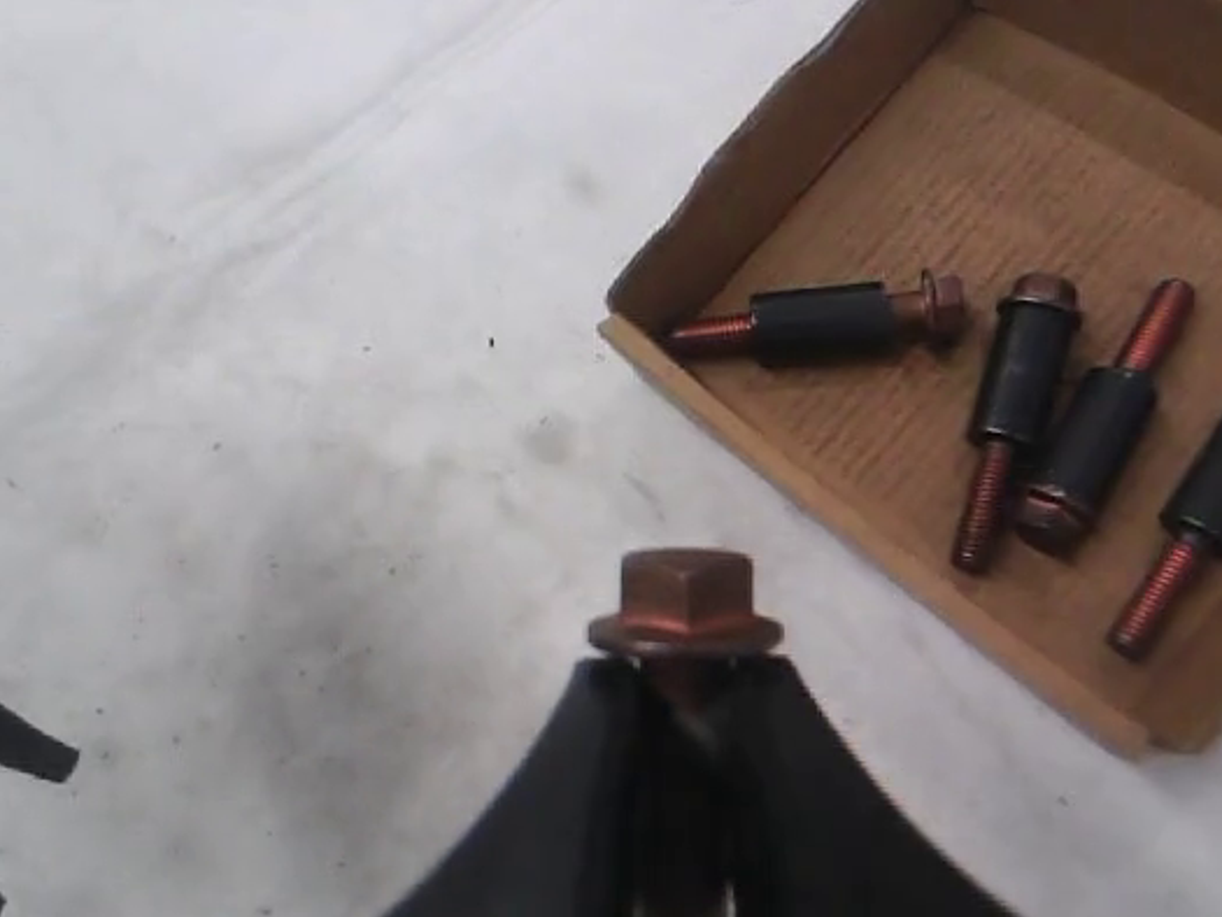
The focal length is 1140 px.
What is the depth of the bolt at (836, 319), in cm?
27.7
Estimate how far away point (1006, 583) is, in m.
0.272
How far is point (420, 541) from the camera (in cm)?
30.0
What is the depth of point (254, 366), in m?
0.322
